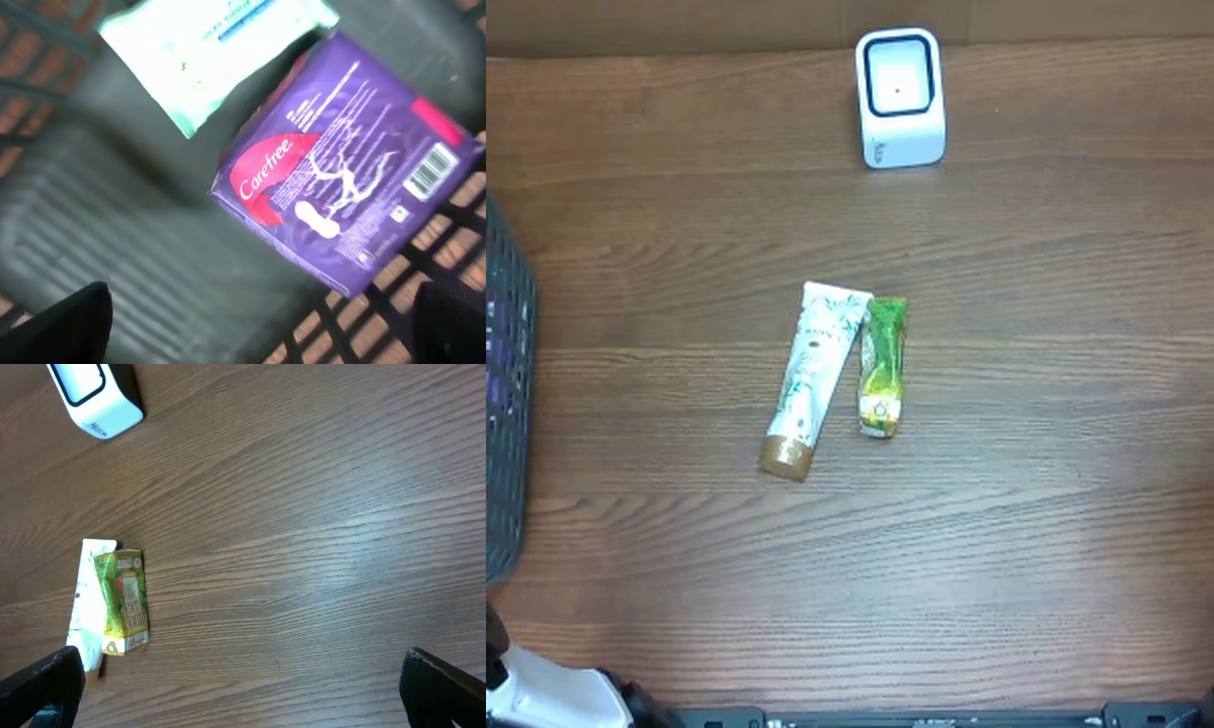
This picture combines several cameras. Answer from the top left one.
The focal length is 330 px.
Sideways move to line up with the wipes located at column 218, row 44, please.
[A] 2.4 centimetres left
[B] 2.4 centimetres right
Answer:
[A]
In the approach direction, what's the distance between the fingertips and the wipes located at column 218, row 44?
[A] 16.3 centimetres
[B] 34.9 centimetres
[C] 7.6 centimetres
[D] 74.5 centimetres
Answer:
[A]
